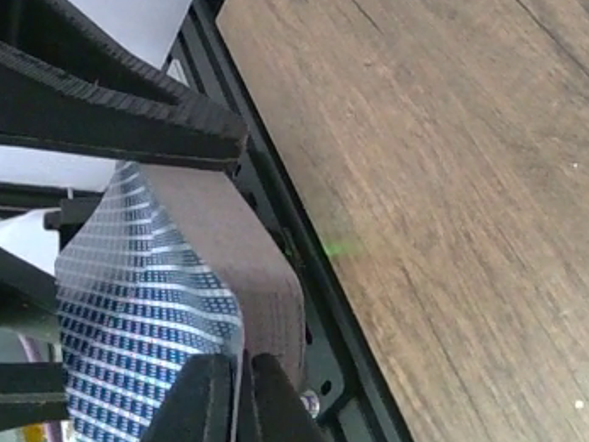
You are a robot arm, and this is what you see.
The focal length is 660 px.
Quick sanity check: pixel (364, 398) more than 560 mm out from the camera? (Y/N)
Answer:
N.
How much distance separates the camera from pixel (454, 72)?
Answer:
341 mm.
At what distance from the camera does pixel (50, 169) appear?
Answer:
736 mm.
Which is farther out, pixel (401, 388) or pixel (50, 62)?
Answer:
Pixel (401, 388).
Out of pixel (347, 351) and pixel (80, 318), which is closer in?
Answer:
Pixel (80, 318).
